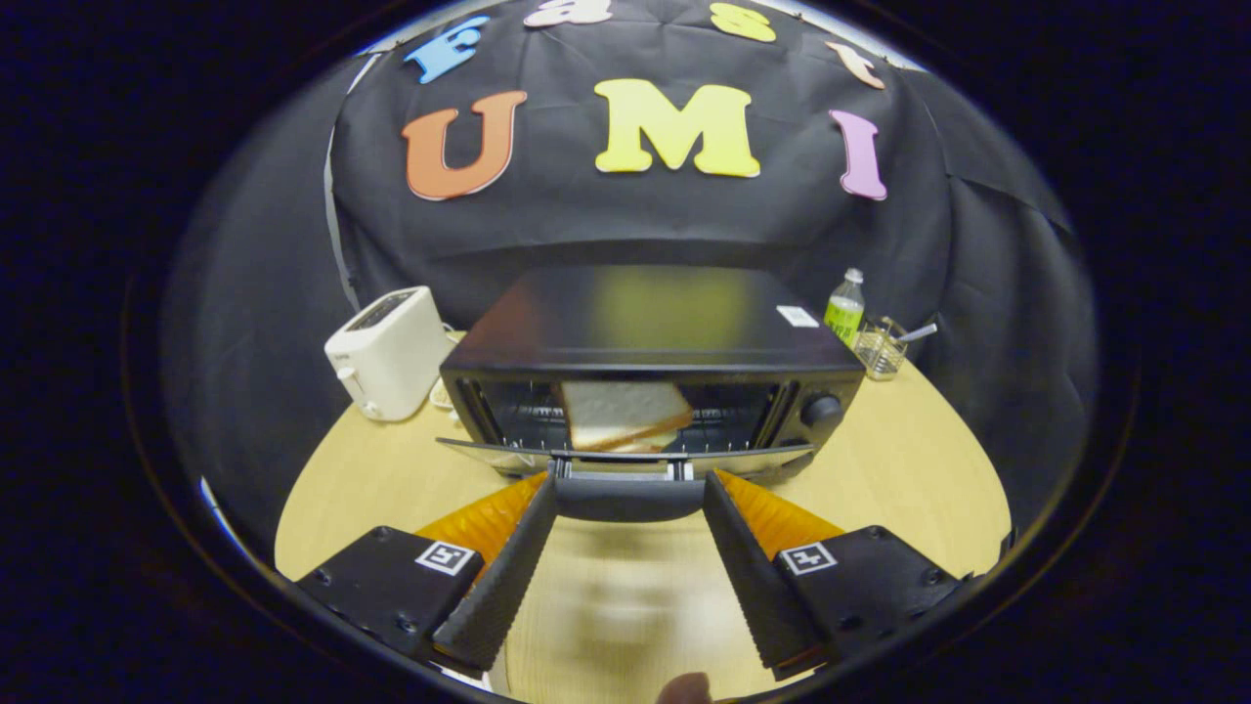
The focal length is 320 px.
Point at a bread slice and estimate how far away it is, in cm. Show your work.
Location: (619, 412)
Opposite edges: (565, 416), (692, 416)
Size in pixels = 692 - 565 = 127 px
Real size: about 10.8 cm
Distance = focal length * real size / size in pixels = 320 * 10.8 / 127 = 27.2 cm
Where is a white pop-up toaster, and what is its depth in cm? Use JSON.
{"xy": [388, 348], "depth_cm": 32.6}
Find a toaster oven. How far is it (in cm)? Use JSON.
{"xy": [736, 374], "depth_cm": 19.7}
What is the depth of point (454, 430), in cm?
34.3
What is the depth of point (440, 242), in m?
0.59
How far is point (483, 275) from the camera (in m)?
0.65
